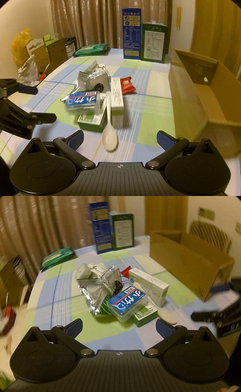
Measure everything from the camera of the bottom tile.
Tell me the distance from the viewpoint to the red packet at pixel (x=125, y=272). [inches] 15.2 in.
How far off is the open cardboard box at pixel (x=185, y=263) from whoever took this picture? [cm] 30.7 cm.
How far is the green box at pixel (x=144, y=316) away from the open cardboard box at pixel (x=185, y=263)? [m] 0.223 m.
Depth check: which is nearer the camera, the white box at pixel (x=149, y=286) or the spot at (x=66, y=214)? The white box at pixel (x=149, y=286).
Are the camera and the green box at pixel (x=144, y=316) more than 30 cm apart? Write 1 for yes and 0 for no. 0
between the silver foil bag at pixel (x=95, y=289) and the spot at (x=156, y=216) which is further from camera The spot at (x=156, y=216).
